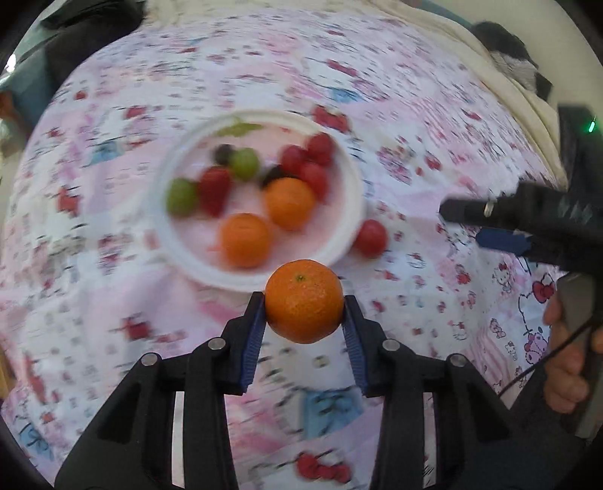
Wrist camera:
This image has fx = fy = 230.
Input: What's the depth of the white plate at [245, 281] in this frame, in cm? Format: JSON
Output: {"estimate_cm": 16.3}
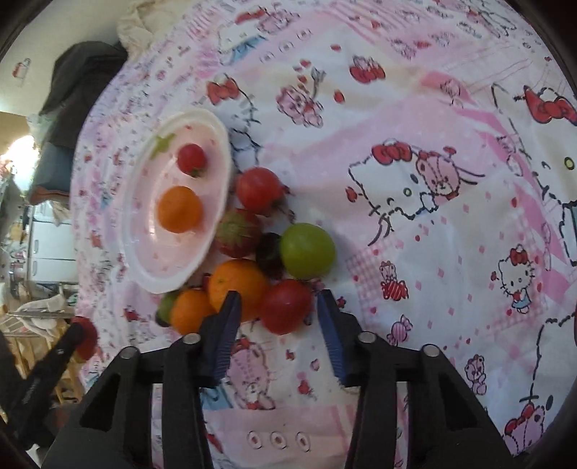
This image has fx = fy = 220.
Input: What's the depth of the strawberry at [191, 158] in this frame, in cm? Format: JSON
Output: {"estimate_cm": 19.2}
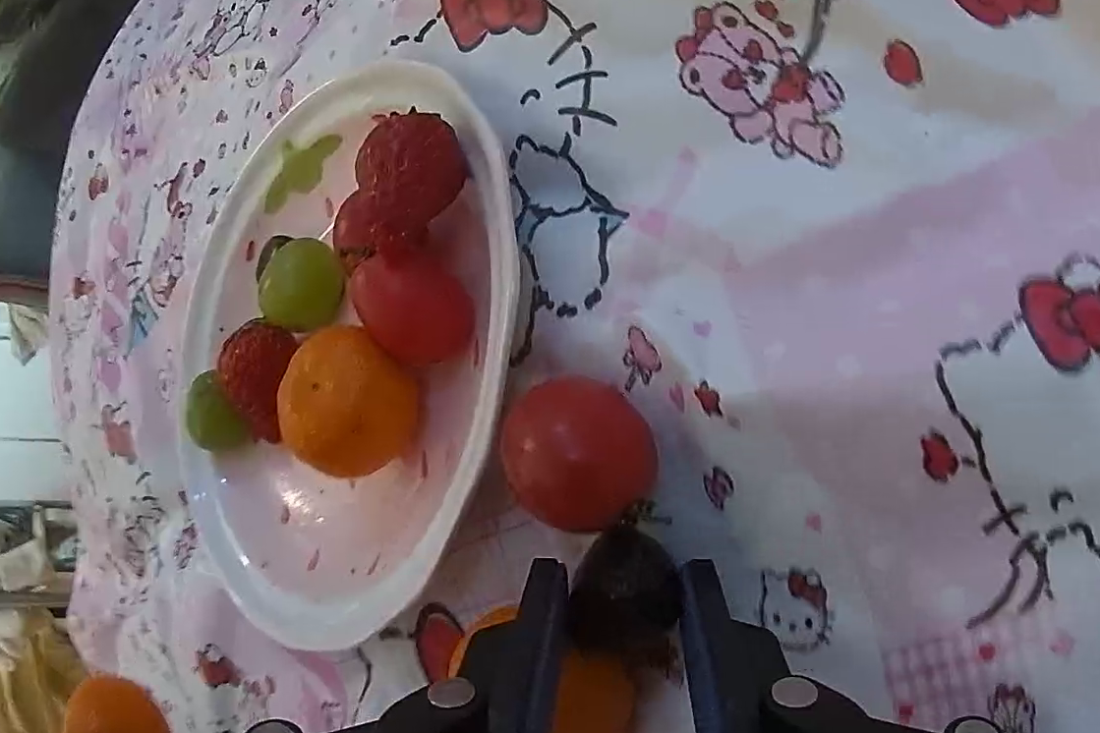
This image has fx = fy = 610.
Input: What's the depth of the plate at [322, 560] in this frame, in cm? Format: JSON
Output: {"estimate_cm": 19.0}
